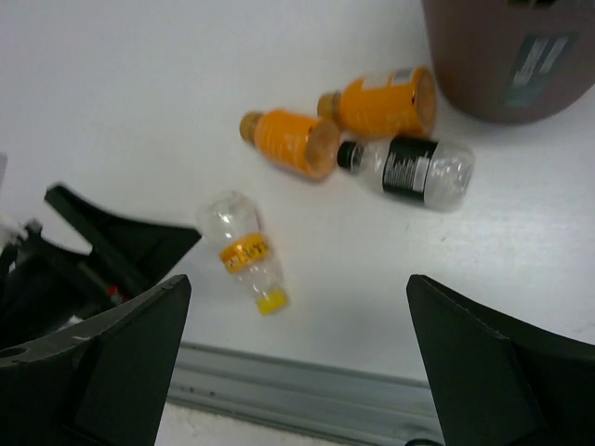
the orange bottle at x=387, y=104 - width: 6.1 cm
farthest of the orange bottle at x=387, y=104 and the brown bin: The orange bottle
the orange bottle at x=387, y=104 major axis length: 12.2 cm
